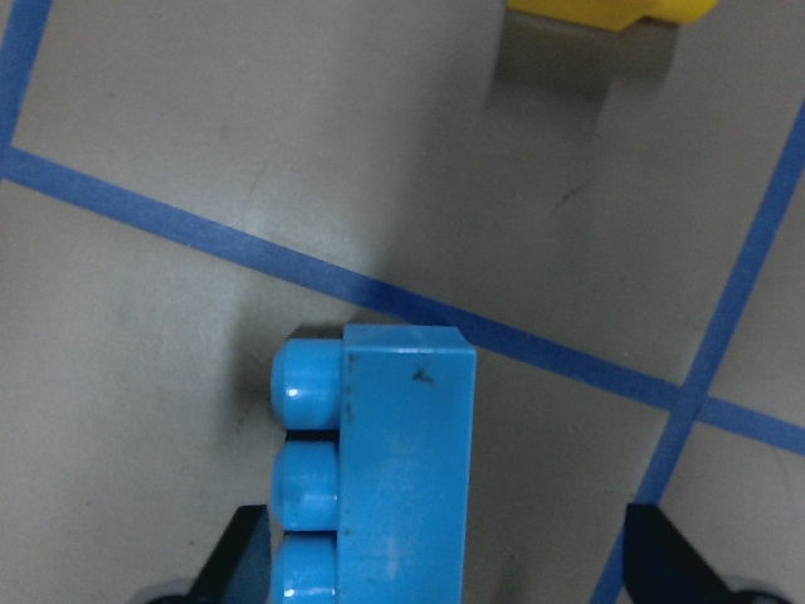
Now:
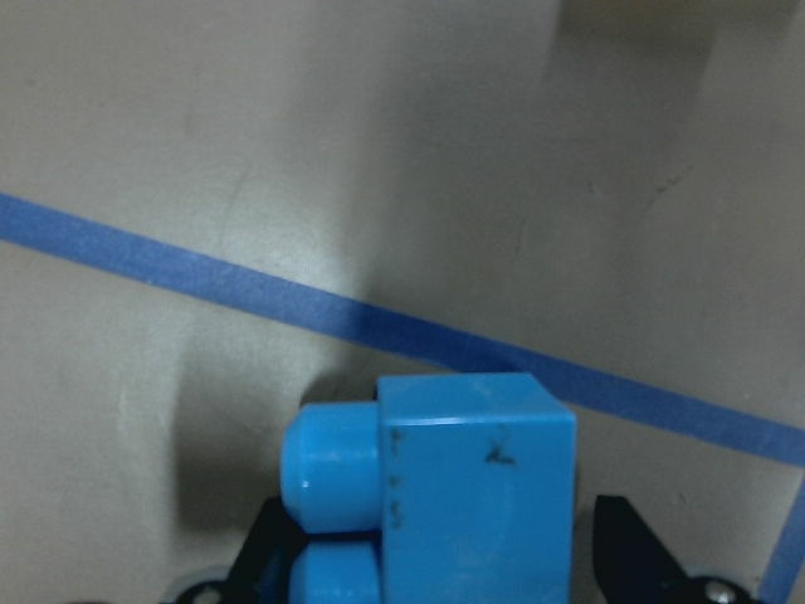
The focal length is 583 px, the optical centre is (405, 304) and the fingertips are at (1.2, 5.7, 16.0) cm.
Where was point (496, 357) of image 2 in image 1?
[438, 315]
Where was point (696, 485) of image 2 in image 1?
[585, 419]
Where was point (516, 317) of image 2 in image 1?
[458, 286]
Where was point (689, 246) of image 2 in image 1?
[584, 239]
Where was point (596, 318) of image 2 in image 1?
[515, 289]
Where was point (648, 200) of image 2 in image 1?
[555, 204]
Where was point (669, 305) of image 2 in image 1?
[568, 282]
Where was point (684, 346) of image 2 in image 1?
[579, 313]
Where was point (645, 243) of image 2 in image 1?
[552, 235]
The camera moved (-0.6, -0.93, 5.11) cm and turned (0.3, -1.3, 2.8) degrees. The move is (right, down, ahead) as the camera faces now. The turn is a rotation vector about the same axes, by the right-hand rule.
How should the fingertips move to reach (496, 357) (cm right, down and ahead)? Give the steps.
Same point in image 1: (438, 315)
Lens distortion: small
With the camera's turn undone = (438, 315) rotated by (-0.3, 1.3, -2.8) degrees = (452, 316)
Disparity in x = 452 − 496 = -44 px
Pixels from centre = 452 − 405 = 47 px
Depth = (focal length × move right − pixels from centre × move ahead) ÷ disparity = (583 × (-0.6) − 47 × 5.11) ÷ (-44) = (-349.8 − 240.17) ÷ (-44) = -589.97 ÷ (-44) = 13.4 cm
Right of the camera = (x − centre x) × depth ÷ focal length = (496 − 405) × 13.4 ÷ 583 = 2.1 cm
Down from the camera = (y − centre y) × depth ÷ focal length = (357 − 304) × 13.4 ÷ 583 = 1.2 cm
From the fingertips = (right, down, depth) − fingertips = (2.1, 1.2, 13.4) − (1.2, 5.7, 16.0) = (0.9, -4.5, -2.6) cm
If I closed now, would that point be between the fingertips? no
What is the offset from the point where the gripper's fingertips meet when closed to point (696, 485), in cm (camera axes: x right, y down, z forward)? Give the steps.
Same point in image 1: (585, 419)
Lens distortion: small
With the camera's turn undone = (585, 419) rotated by (-0.3, 1.3, -2.8) degrees = (605, 414)
Disparity in x = 605 − 696 = -91 px
Pixels from centre = 605 − 405 = 200 px
Depth = (focal length × move right − pixels from centre × move ahead) ÷ disparity = (583 × (-0.6) − 200 × 5.11) ÷ (-91) = (-349.8 − 1022) ÷ (-91) = -1371.8 ÷ (-91) = 15.1 cm
Right of the camera = (x − centre x) × depth ÷ focal length = (696 − 405) × 15.1 ÷ 583 = 7.5 cm
Down from the camera = (y − centre y) × depth ÷ focal length = (485 − 304) × 15.1 ÷ 583 = 4.7 cm
From the fingertips = (right, down, depth) − fingertips = (7.5, 4.7, 15.1) − (1.2, 5.7, 16.0) = (6.3, -1.0, -0.9) cm
If I closed now, would that point be between the fingertips? no
